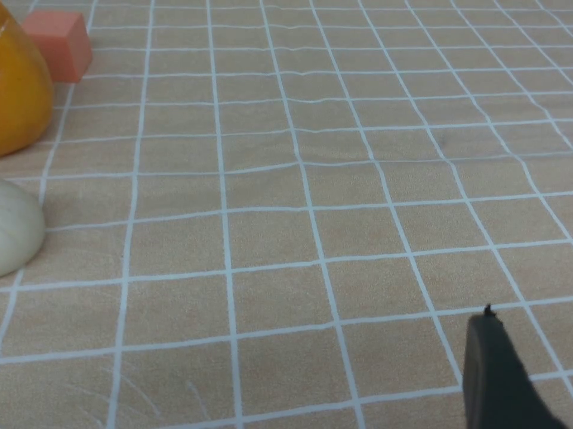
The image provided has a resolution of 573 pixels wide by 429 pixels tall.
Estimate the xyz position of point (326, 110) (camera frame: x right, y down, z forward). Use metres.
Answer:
(0.028, -0.074, 0.387)

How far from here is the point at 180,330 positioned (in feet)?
0.819

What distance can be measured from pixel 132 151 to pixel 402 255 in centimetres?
17.8

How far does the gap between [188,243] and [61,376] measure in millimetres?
87

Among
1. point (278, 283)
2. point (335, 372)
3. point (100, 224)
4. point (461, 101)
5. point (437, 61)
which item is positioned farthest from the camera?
point (437, 61)

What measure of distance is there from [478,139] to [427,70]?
98mm

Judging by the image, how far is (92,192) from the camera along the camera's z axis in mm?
316

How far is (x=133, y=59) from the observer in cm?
43.0

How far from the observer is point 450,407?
8.80 inches

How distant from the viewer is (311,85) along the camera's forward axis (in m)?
0.412

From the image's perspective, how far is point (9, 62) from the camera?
0.304 m

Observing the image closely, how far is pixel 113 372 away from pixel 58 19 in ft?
0.882

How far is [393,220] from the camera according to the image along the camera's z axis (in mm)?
305

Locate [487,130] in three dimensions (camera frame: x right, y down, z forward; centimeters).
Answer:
(14.3, -6.0, 37.6)

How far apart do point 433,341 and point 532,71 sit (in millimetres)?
297

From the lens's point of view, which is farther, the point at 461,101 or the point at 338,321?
the point at 461,101

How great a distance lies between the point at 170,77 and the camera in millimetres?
412

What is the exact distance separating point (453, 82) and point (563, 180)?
0.423 ft

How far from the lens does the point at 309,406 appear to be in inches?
8.79

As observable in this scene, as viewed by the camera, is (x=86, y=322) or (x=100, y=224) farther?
(x=100, y=224)

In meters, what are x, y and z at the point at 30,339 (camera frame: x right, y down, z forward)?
(-0.110, 0.054, 0.245)

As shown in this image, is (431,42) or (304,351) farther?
(431,42)

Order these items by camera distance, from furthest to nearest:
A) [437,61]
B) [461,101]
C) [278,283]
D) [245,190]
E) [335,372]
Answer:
[437,61] > [461,101] > [245,190] > [278,283] > [335,372]
